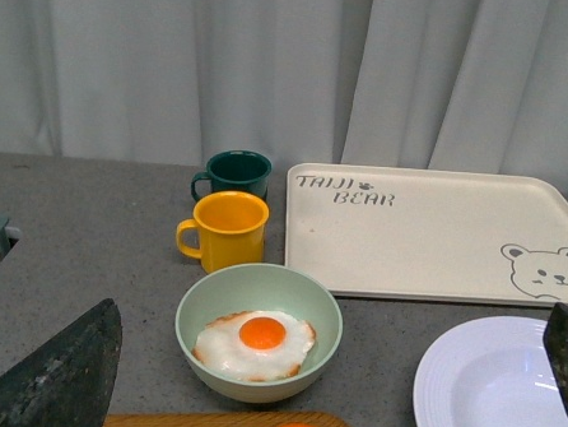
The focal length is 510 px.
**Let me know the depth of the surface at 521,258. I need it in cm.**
Depth: 59.1 cm.

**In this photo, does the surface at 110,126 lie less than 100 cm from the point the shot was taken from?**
yep

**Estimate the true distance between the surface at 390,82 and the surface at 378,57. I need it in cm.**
Best guess: 3.6 cm.

